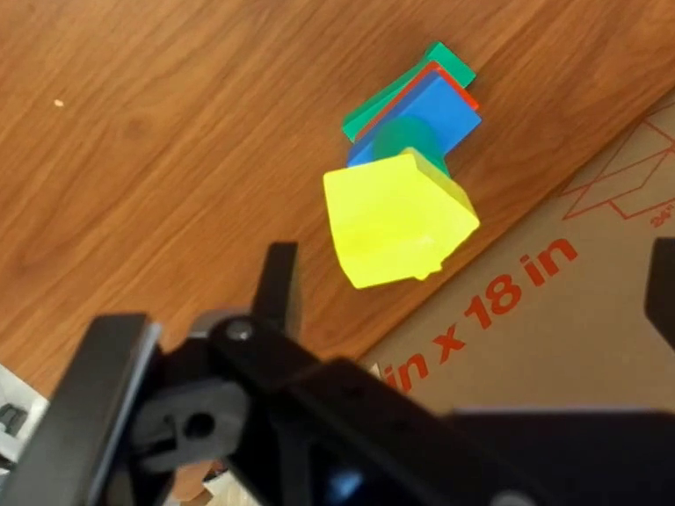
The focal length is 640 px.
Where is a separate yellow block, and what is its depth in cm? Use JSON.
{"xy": [398, 206], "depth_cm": 19.8}
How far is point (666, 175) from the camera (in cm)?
38.3
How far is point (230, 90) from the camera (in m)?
0.411
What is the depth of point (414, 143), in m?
0.280
